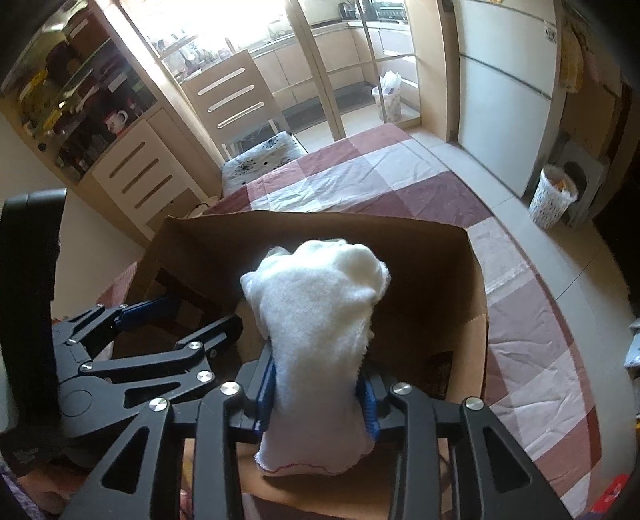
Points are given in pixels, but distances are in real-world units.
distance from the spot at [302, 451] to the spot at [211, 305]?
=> Approximately 0.195 m.
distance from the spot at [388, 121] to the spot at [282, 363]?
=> Approximately 1.909 m.
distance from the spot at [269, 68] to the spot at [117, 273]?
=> Approximately 1.379 m.
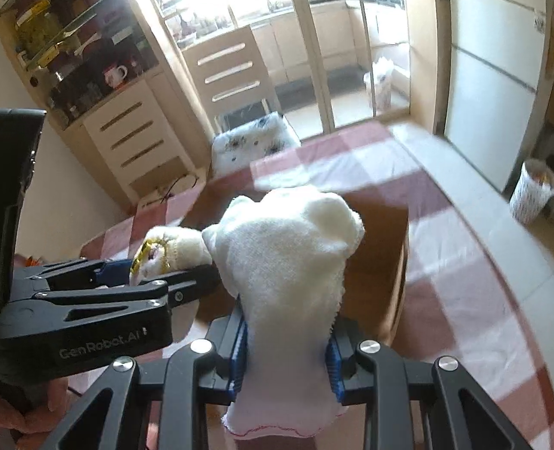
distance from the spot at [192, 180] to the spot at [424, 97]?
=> Approximately 1.523 m.
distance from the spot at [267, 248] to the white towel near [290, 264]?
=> Approximately 0.011 m.
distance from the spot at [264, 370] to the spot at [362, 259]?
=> Approximately 0.248 m.
